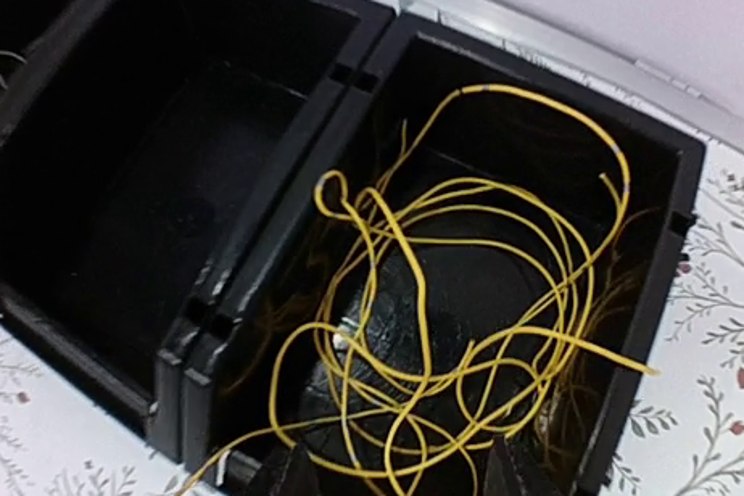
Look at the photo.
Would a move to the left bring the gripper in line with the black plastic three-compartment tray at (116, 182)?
yes
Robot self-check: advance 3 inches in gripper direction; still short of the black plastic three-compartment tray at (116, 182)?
yes
